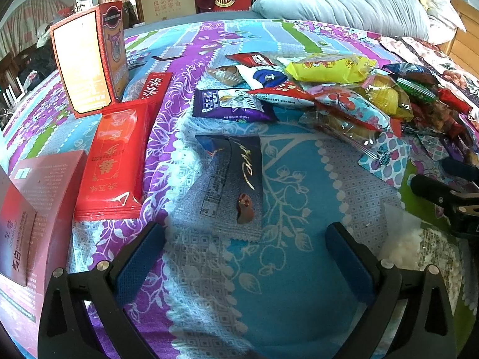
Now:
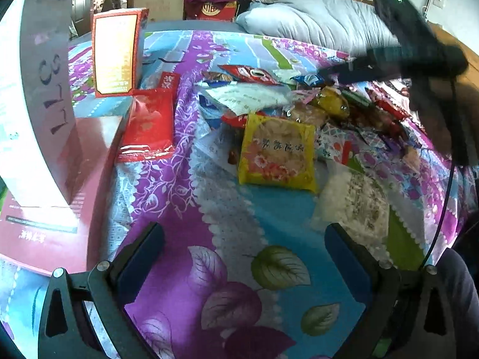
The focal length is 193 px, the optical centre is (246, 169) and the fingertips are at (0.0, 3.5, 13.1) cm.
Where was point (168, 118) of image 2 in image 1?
[134, 151]
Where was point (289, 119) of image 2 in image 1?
[329, 127]
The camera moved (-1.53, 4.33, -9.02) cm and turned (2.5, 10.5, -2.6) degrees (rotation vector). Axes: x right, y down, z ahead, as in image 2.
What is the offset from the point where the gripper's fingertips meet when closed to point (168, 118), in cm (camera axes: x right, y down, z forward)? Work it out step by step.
Match in image 1: (134, 151)
Lens distortion: large, but it has little effect on this depth
Without the rotation = (134, 151) rotated by (-2.5, -10.5, 2.6) degrees = (82, 151)
Shift in x = 82 − 168 = -86 px
Pixels from centre = 82 − 246 = -164 px
Depth = (focal length × move right − pixels from centre × move ahead) / shift = (193 × (-1.53) − (-164) × (-9.02)) / (-86) = (-295.29 − 1479.28) / (-86) = -1774.57 / (-86) = 20.6 cm
Right of the camera ≈ -9.1 cm
Down from the camera ≈ -6.0 cm
Offset = (right, down, depth) − fingertips = (-9.1, -6.0, 20.6) − (0.0, 3.5, 13.1) = (-9.1, -9.5, 7.5) cm
Is that point where the fingertips would close? no
